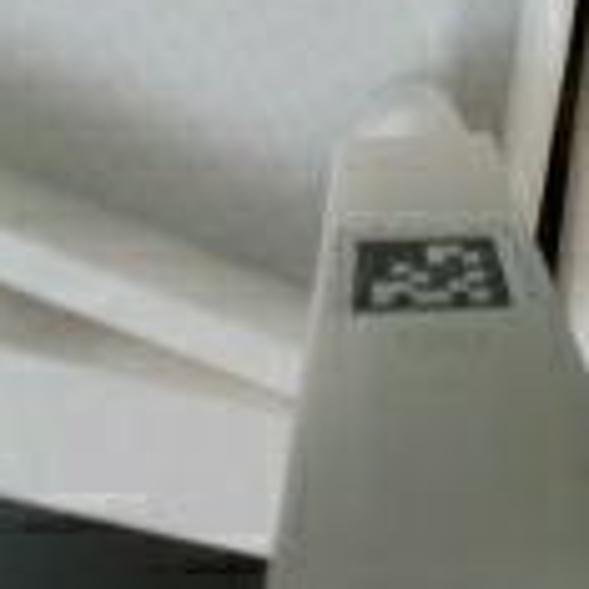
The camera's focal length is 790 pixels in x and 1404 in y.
in the picture how much farther away the point at (67, 576) is than the point at (123, 375)
Report lengths in cm. Round it.
Answer: 4 cm
Where along the depth axis is the point at (72, 309), counting from the camera, in cm? Round it.
Answer: 19 cm
What's the z-distance of the point at (17, 531) from the camera, in cm? Round it.
Answer: 23 cm
Need depth of the point at (304, 123) from the camera. Report lengths in cm. Round it.
Answer: 20 cm
how far between the point at (67, 576) and the point at (67, 67)
Report lengths in cm. Round it.
Answer: 8 cm
Camera-to-point at (67, 67) range, in cm? Round it.
Answer: 20 cm
From this vantage point, how far off is the point at (329, 123), in cm? Round it.
Answer: 20 cm
Could you tell me how far apart the point at (72, 309) and the point at (304, 123) really are, in cm? Round it.
Answer: 6 cm
